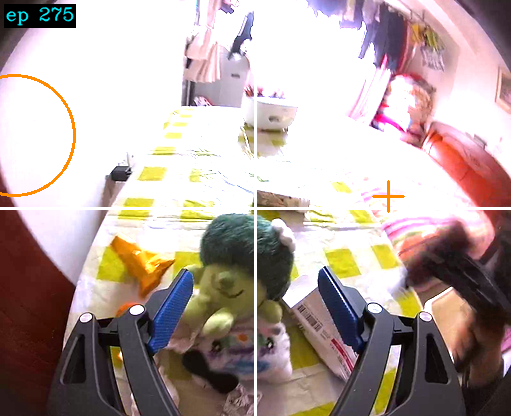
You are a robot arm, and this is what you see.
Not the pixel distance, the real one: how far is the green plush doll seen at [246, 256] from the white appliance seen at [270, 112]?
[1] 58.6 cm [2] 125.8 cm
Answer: [1] 58.6 cm
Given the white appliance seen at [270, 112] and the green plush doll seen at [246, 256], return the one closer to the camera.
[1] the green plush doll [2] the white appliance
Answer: [1] the green plush doll
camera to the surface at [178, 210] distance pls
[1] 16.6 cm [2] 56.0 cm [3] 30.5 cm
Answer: [3] 30.5 cm
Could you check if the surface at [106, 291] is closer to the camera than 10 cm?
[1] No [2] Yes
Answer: [1] No
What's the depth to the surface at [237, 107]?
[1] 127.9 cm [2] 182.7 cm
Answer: [2] 182.7 cm
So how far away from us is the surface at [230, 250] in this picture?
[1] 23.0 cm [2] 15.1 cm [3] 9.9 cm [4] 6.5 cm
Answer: [2] 15.1 cm
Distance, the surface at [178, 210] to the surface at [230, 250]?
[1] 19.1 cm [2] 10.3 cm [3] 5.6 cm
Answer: [1] 19.1 cm
